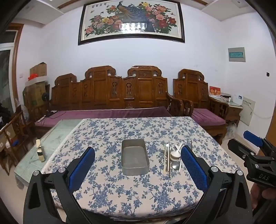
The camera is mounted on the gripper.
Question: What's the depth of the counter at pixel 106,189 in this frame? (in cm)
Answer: 33.4 cm, roughly.

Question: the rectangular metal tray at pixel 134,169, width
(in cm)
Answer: Something like 13.6 cm.

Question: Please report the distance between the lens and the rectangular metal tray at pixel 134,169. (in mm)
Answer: 395 mm from the camera.

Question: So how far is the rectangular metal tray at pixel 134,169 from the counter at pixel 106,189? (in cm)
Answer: The distance is about 14.4 cm.

